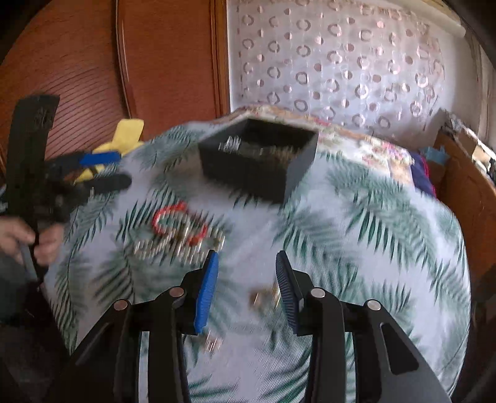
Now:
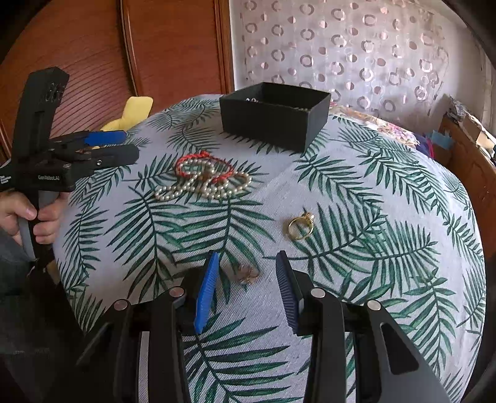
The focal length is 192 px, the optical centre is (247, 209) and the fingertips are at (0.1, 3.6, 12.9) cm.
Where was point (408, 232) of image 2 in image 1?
[385, 292]
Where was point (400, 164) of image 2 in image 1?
[388, 211]
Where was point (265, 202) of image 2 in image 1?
[236, 267]
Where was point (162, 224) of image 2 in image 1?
[140, 284]
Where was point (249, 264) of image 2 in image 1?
[216, 332]
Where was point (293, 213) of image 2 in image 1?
[263, 281]
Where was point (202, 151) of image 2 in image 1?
[180, 202]
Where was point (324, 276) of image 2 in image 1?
[286, 346]
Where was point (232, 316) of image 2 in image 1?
[200, 375]
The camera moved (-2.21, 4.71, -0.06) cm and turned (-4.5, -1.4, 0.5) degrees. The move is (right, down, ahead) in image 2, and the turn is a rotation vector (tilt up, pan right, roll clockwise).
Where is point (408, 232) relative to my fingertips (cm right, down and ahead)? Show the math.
Same point in image 1: (385, 292)
Lens distortion: too large to triangulate
Estimated depth ≈ 13.7 cm
Right of the camera ≈ 15.8 cm
Down from the camera ≈ 2.3 cm
From the fingertips = (right, down, depth) − fingertips = (15.8, 2.3, 13.7) − (0.1, 3.6, 12.9) = (15.7, -1.3, 0.8) cm
Would the fingertips close on that exact spot? no
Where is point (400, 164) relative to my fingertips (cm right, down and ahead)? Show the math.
Same point in image 1: (388, 211)
Lens distortion: too large to triangulate
Estimated depth ≈ 20.8 cm
Right of the camera ≈ 22.5 cm
Down from the camera ≈ -6.5 cm
From the fingertips = (right, down, depth) − fingertips = (22.5, -6.5, 20.8) − (0.1, 3.6, 12.9) = (22.4, -10.1, 7.9) cm
Would the fingertips close on that exact spot? no
